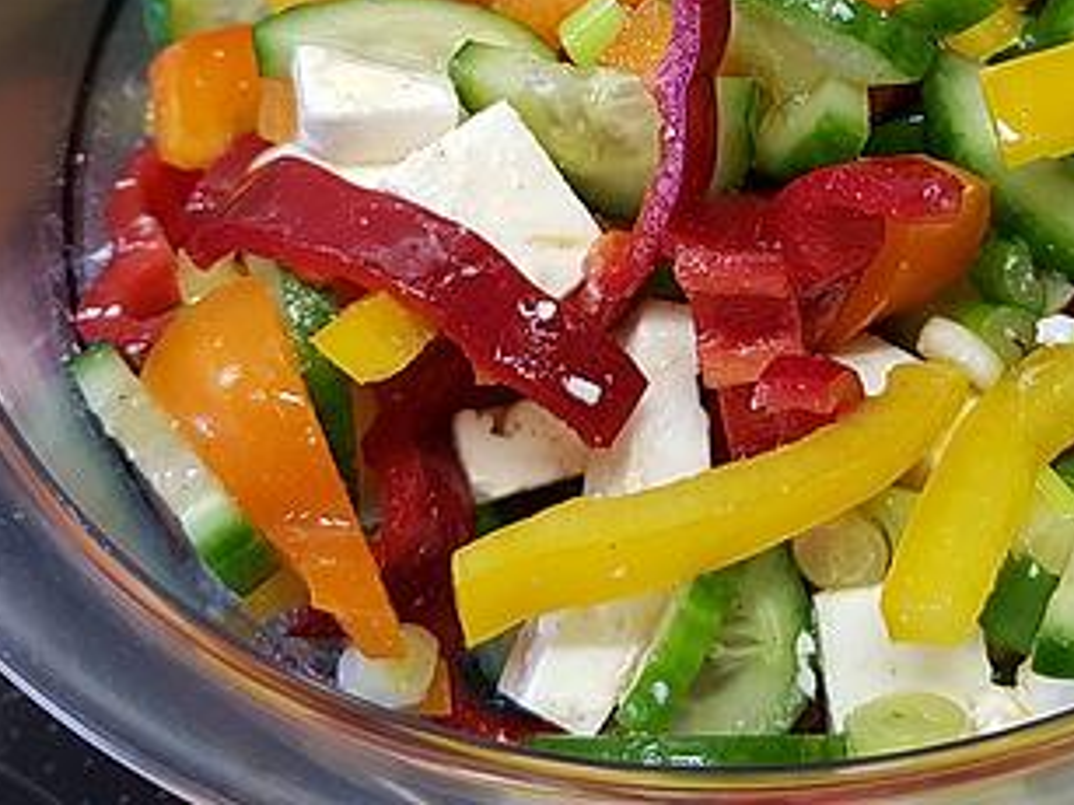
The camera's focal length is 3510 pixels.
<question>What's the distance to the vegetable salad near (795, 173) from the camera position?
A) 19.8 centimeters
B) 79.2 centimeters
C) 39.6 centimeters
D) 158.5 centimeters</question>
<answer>C) 39.6 centimeters</answer>
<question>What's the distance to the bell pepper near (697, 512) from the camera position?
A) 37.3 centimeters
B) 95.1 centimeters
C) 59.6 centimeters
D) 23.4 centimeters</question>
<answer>A) 37.3 centimeters</answer>
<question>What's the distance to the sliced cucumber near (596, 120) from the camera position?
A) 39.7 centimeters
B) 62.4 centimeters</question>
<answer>A) 39.7 centimeters</answer>
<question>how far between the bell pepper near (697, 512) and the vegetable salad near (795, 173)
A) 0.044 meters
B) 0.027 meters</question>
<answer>A) 0.044 meters</answer>
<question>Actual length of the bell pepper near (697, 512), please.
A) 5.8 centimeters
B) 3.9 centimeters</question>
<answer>A) 5.8 centimeters</answer>
